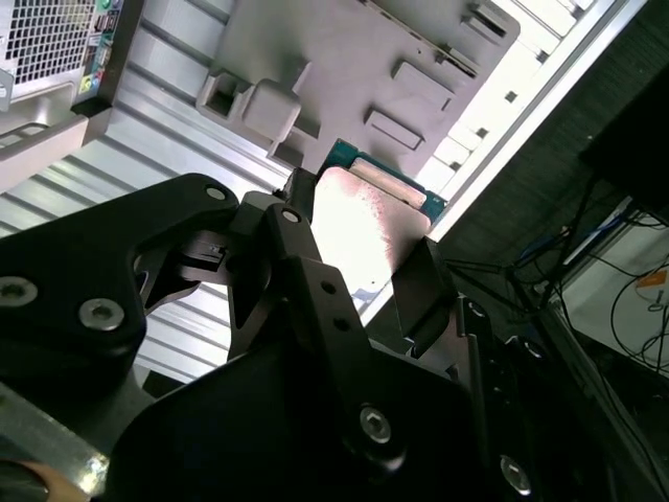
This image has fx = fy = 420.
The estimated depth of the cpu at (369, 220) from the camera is 14.6 cm.
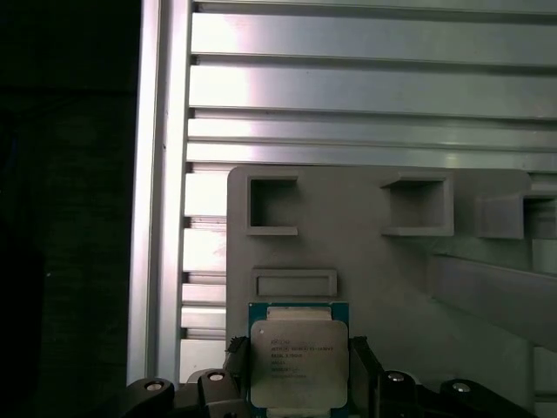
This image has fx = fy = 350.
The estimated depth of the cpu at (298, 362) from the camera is 15.0 cm.
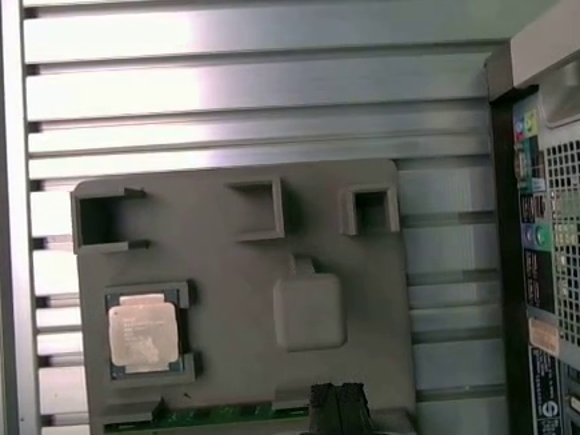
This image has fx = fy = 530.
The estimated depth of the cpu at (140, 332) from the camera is 34.1 cm.
